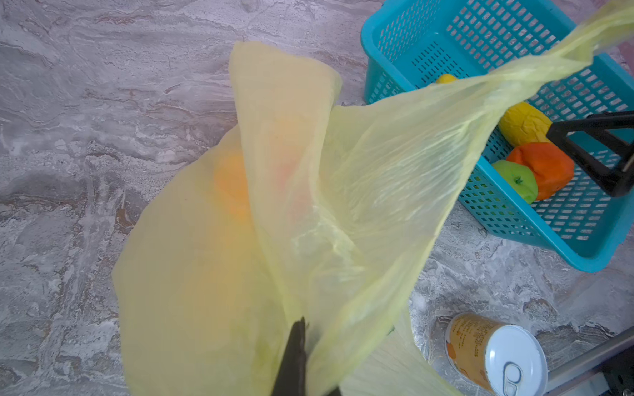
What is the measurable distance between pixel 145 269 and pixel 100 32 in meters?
0.317

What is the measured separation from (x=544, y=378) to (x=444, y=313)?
0.335 ft

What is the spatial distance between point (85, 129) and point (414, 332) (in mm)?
488

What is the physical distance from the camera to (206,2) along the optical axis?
361 mm

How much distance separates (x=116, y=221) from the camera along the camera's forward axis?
0.915 feet

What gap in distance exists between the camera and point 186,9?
1.158 feet

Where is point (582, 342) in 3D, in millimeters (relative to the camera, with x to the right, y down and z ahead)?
(375, 191, 359)

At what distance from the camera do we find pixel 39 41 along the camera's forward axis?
0.998 ft

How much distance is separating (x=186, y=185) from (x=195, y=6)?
0.266 meters

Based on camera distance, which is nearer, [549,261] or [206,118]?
[206,118]

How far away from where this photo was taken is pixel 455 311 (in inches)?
13.13

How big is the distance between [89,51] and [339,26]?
0.366m

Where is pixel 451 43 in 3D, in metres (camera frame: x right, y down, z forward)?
(0.229, -0.248, 0.421)

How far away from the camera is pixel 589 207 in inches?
12.22

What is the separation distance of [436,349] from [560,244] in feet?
0.587

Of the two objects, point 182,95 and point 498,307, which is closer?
point 182,95

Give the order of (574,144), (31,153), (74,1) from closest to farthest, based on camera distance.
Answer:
(574,144), (31,153), (74,1)

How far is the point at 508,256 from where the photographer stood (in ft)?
1.198

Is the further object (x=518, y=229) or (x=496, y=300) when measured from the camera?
(x=496, y=300)

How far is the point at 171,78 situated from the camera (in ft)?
1.072

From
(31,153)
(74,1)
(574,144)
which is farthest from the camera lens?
(74,1)

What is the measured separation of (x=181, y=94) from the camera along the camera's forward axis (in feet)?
1.066

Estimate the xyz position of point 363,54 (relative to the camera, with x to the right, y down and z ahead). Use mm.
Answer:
(75, -219, 394)
